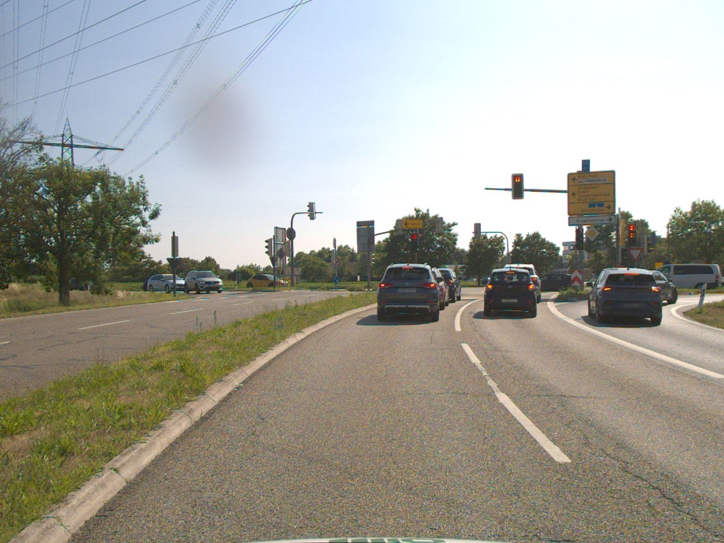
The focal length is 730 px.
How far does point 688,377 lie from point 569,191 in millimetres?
31143

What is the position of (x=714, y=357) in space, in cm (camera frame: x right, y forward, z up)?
(608, 1273, -142)

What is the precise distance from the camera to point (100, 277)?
3155cm

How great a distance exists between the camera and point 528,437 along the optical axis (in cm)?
665

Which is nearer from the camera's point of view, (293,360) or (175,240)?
(293,360)

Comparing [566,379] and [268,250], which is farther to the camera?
[268,250]

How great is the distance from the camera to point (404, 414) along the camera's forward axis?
24.7 ft

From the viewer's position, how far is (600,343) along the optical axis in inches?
589

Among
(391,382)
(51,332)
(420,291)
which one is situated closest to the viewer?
(391,382)

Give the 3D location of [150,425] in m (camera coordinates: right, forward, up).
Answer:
(-1.83, 6.31, -1.27)

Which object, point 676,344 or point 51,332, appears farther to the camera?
point 51,332

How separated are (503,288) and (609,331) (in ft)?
19.5

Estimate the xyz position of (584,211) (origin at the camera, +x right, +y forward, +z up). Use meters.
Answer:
(12.13, 39.99, 3.14)

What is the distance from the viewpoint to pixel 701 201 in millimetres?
78725

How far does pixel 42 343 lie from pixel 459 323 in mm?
10272

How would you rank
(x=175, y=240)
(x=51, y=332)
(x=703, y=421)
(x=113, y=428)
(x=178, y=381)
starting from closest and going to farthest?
(x=113, y=428)
(x=703, y=421)
(x=178, y=381)
(x=51, y=332)
(x=175, y=240)

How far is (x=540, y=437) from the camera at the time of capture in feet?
21.7

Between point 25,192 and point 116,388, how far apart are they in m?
20.2

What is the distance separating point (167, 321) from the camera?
19.5 meters

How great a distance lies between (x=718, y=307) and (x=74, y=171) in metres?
25.2

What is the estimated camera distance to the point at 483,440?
255 inches

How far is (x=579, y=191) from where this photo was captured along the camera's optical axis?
40.1 meters

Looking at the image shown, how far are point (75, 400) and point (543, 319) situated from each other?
16.7 m
